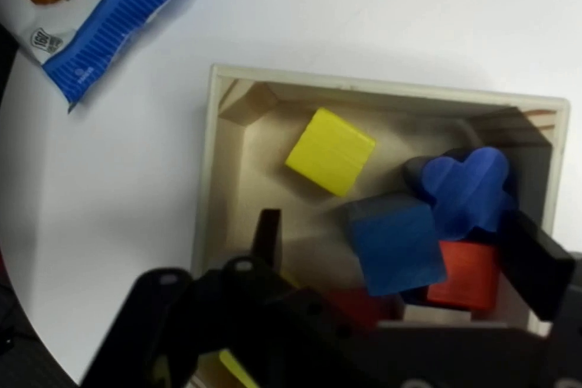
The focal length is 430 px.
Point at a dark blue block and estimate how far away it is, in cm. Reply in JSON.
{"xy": [393, 234], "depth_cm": 15.8}
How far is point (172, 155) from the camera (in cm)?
22.3
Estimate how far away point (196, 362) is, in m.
0.12
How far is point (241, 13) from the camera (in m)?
0.22
